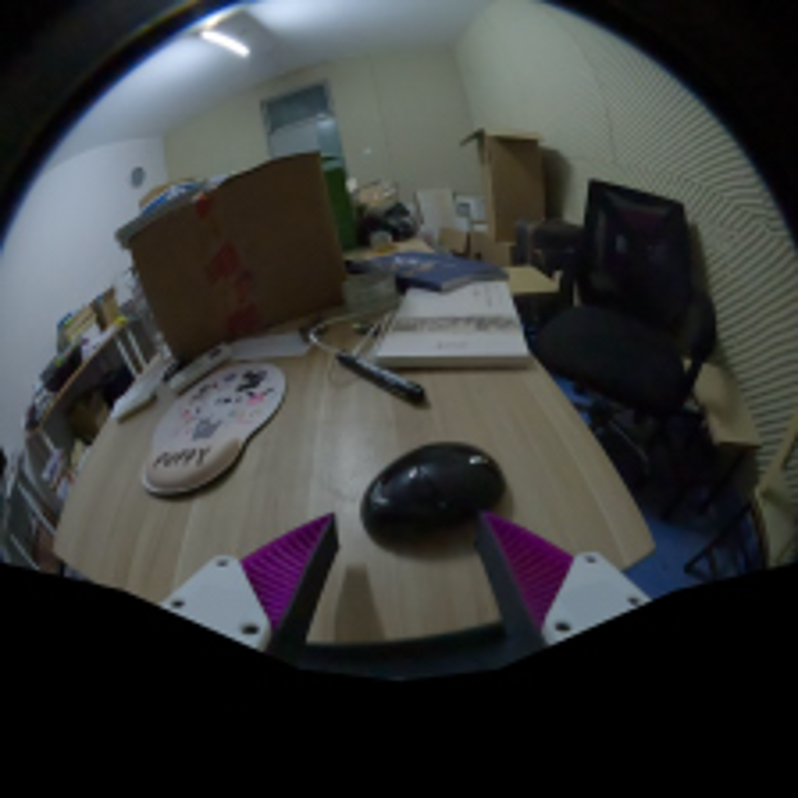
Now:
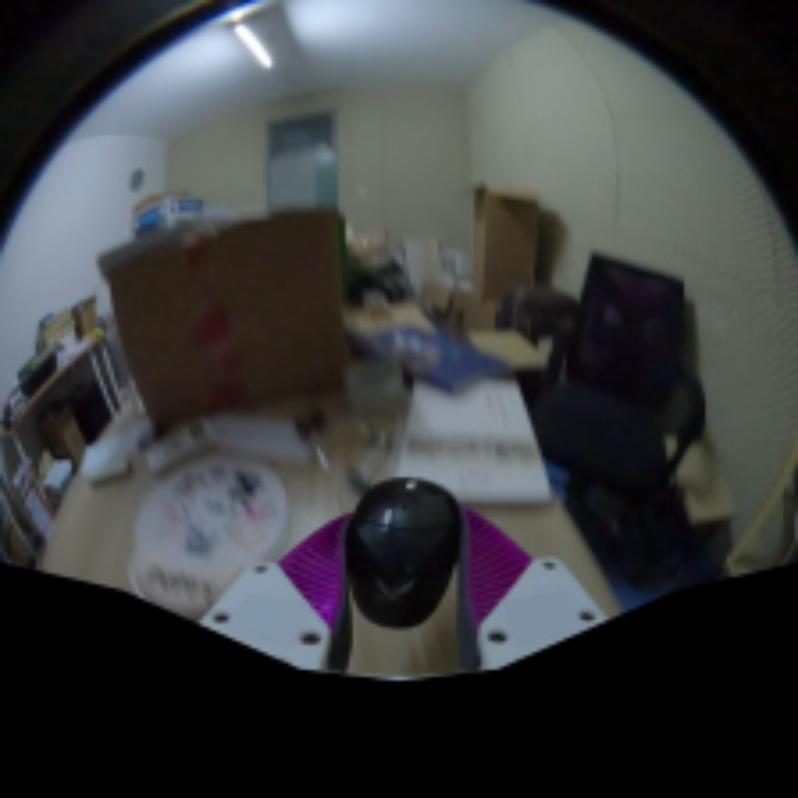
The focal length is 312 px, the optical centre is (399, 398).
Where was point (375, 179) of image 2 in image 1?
[379, 138]
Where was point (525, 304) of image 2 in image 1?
[534, 235]
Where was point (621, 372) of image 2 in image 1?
[633, 292]
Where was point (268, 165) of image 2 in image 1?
[269, 139]
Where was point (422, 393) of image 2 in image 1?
[413, 294]
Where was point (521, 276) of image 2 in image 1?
[532, 212]
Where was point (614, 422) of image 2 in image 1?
[628, 338]
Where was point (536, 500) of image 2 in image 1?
[513, 356]
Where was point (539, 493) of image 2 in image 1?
[517, 351]
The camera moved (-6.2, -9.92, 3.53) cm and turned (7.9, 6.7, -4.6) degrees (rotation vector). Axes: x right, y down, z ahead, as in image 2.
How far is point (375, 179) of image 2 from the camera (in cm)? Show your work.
Same point in image 1: (379, 138)
Lens distortion: too large to triangulate
Depth by eye: about 297.3 cm
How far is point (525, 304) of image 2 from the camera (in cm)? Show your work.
Same point in image 1: (534, 235)
Lens distortion: too large to triangulate
Depth by eye: about 155.6 cm
